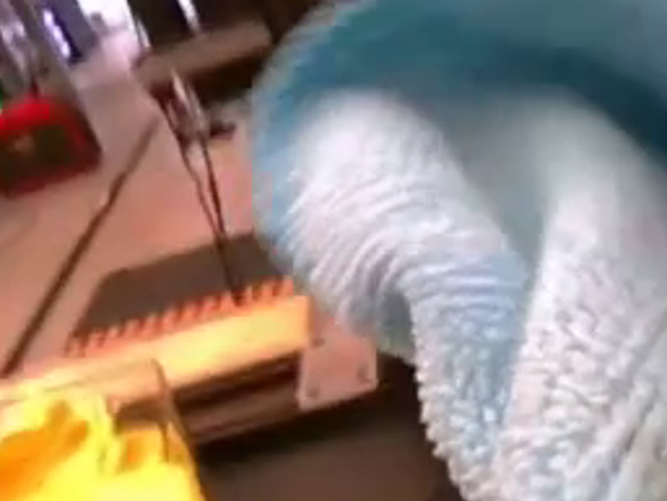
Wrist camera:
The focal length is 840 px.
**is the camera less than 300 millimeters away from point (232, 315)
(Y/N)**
N

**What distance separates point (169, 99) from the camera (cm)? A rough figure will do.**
I'd estimate 93 centimeters.

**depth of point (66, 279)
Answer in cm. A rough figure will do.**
Roughly 323 centimeters from the viewpoint.

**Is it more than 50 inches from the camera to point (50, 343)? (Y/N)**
Y

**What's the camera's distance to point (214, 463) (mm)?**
About 513 millimeters from the camera.

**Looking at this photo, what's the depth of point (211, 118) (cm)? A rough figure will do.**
About 94 centimeters from the camera.

